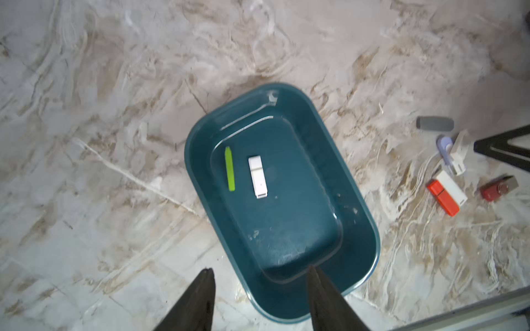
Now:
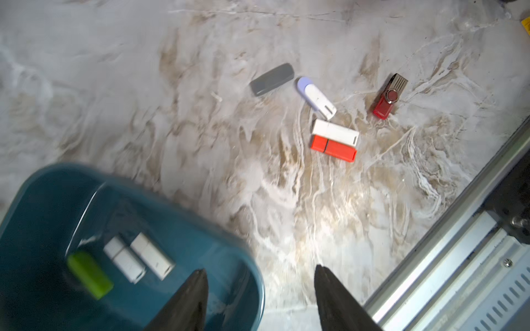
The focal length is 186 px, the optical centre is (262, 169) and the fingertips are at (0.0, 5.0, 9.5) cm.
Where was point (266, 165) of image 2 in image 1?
[389, 178]
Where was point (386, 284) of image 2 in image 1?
[428, 321]
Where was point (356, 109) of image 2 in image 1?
[470, 181]
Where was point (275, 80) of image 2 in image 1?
[436, 125]
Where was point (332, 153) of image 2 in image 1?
[441, 200]
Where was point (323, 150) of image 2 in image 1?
[437, 194]
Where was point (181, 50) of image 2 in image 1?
[374, 62]
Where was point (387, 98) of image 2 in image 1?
[499, 188]
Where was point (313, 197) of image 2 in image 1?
[409, 223]
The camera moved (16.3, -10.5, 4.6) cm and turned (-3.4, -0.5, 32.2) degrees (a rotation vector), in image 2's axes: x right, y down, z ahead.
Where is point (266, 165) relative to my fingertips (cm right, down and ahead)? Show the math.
In image 1: (389, 178)
Lens distortion: small
With the camera's turn undone = (389, 178) rotated by (3.4, 0.5, -32.2) degrees = (375, 97)
Shift in x = 375 - 266 = 109 px
Pixels from centre = 375 - 262 = 113 px
Depth = (focal length * move right - pixels from centre * move ahead) / shift = (186 * 16.3 - 113 * 4.6) / 109 = (3031.8 - 519.8) / 109 = 2512 / 109 = 23.0 cm
Right of the camera = (x - centre x) * depth / focal length = (266 - 262) * 23.0 / 186 = 0.5 cm
Down from the camera = (y - centre y) * depth / focal length = (165 - 169) * 23.0 / 186 = -0.5 cm
From the fingertips = (right, down, depth) - fingertips = (0.5, -0.5, 23.0) - (0.0, 5.0, 9.5) = (0.5, -5.5, 13.5) cm
Between the fingers? no
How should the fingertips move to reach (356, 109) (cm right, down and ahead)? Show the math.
In image 1: (470, 181)
Lens distortion: small
With the camera's turn undone = (470, 181) rotated by (3.4, 0.5, -32.2) degrees = (448, 55)
Shift in x = 448 - 356 = 92 px
Pixels from centre = 448 - 262 = 186 px
Depth = (focal length * move right - pixels from centre * move ahead) / shift = (186 * 16.3 - 186 * 4.6) / 92 = (3031.8 - 855.6) / 92 = 2176.2 / 92 = 23.7 cm
Right of the camera ≈ 12.0 cm
Down from the camera ≈ -7.1 cm
From the fingertips = (right, down, depth) - fingertips = (12.0, -7.1, 23.7) - (0.0, 5.0, 9.5) = (12.0, -12.1, 14.2) cm
Between the fingers? no
